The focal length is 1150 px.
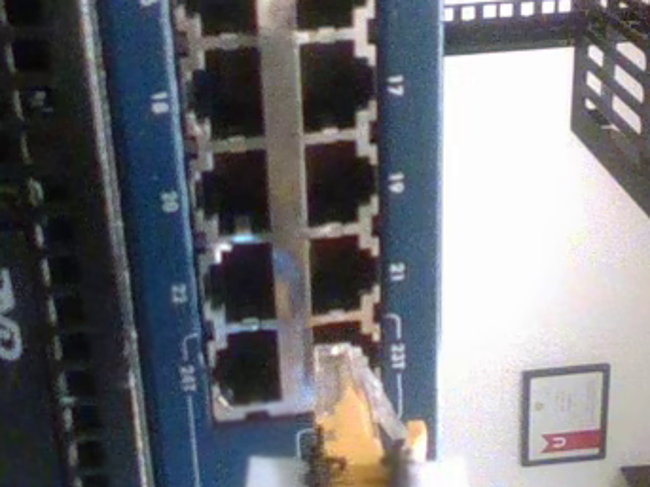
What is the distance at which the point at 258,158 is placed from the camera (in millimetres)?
158

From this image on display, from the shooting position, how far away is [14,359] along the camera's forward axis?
0.506 ft

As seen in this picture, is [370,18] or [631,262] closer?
[370,18]

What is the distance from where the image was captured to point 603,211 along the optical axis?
367.7 cm

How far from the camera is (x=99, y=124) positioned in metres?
0.14

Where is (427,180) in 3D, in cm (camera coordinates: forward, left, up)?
(16.2, -1.4, 0.9)

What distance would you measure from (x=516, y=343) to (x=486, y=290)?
0.876 ft

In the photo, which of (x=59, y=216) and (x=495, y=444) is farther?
(x=495, y=444)

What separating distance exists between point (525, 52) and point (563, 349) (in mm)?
3161

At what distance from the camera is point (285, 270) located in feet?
0.54

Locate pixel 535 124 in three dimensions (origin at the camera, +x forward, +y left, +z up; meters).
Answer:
(3.469, -0.636, 0.362)

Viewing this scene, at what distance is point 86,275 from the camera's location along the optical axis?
151 mm

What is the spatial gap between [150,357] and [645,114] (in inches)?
15.59

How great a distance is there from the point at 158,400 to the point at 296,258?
3.0 centimetres

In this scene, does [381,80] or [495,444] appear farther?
[495,444]

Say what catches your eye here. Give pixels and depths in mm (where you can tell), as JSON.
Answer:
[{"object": "cable", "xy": [349, 484]}, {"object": "blue network switch", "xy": [129, 163], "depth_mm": 155}]

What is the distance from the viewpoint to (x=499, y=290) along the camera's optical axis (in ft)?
12.57

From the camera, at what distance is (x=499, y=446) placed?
4195mm
